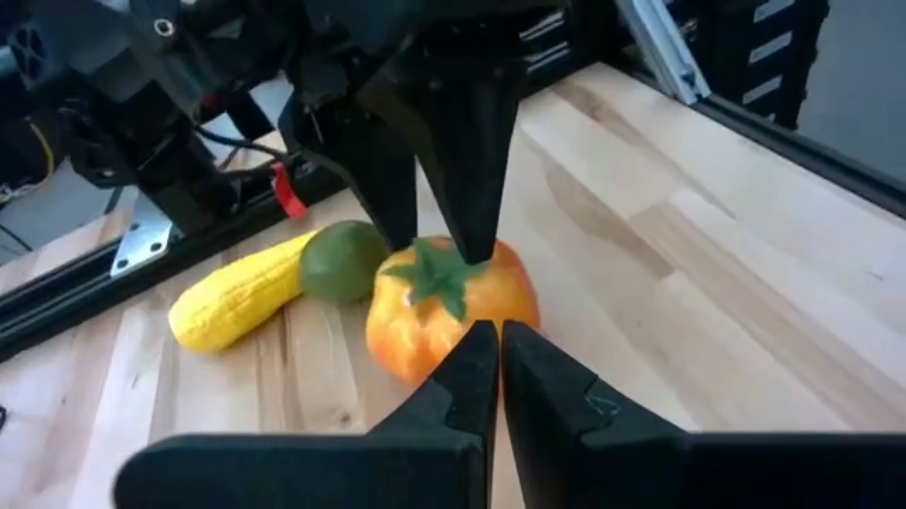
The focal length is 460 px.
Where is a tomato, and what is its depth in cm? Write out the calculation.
Position in the image: (439, 294)
Endpoints: (367, 335), (520, 262)
Size in the image = √((520 - 367)² + (335 - 262)²) = 170 px
True size ≈ 7.4 cm
Depth = focal length × true size / size in the image = 460 × 7.4 / 170 = 20.0 cm
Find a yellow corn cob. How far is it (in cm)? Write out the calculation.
Position in the image: (234, 299)
Endpoints: (232, 263), (267, 318)
Size in the image = √((267 - 232)² + (318 - 263)²) = 65 px
True size ≈ 4.1 cm
Depth = focal length × true size / size in the image = 460 × 4.1 / 65 = 29.0 cm
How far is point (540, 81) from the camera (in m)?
0.389
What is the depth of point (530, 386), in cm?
7.6
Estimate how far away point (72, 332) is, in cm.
37.2
